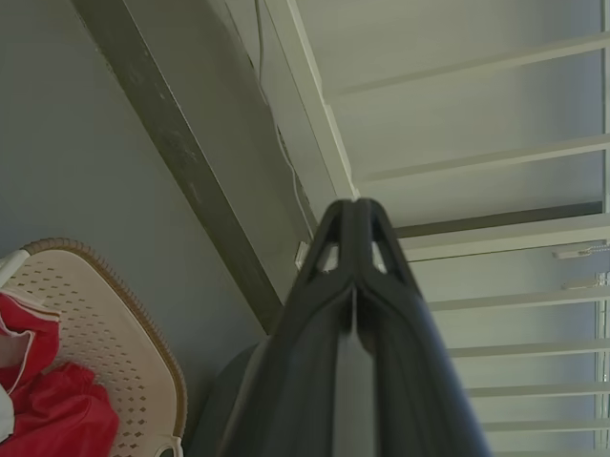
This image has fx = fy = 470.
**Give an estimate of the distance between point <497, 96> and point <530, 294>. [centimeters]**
~48.2 centimeters

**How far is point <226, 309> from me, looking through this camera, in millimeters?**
~921 millimeters

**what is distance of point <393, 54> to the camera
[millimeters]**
~977 millimeters

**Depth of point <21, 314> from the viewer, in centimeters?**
~47.7 centimeters

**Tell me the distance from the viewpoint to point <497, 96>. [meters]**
~0.923 meters

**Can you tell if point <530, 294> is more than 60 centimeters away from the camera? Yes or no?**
yes

